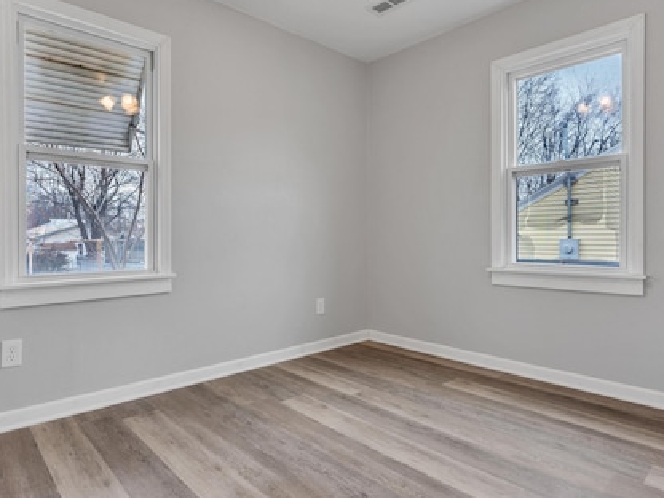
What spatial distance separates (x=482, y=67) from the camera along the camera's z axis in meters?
3.37

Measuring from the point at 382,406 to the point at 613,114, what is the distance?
7.57 feet

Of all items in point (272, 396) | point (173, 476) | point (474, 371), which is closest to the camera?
point (173, 476)

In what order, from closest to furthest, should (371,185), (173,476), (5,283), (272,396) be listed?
(173,476) → (5,283) → (272,396) → (371,185)

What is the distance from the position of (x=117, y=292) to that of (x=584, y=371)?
117 inches

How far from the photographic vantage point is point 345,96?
13.2ft

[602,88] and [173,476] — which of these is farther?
[602,88]

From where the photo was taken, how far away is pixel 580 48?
9.57 ft

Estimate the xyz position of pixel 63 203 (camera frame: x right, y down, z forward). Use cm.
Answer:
(-155, -26, 248)

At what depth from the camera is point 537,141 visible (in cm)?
320

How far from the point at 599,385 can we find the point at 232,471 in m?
2.30

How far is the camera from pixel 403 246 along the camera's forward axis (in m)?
3.95

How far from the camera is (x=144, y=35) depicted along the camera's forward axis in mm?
2709

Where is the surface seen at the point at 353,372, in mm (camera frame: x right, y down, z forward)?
(152, 902, 3268)

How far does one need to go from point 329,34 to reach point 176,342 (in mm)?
2685

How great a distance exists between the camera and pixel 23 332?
2288 millimetres

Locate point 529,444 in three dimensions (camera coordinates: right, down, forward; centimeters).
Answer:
(94, 94, 220)

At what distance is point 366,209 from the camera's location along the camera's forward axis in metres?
4.26

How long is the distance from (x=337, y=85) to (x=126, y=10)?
6.09 feet

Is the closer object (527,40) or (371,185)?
(527,40)

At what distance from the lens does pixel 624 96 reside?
277cm

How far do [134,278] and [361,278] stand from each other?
214 cm
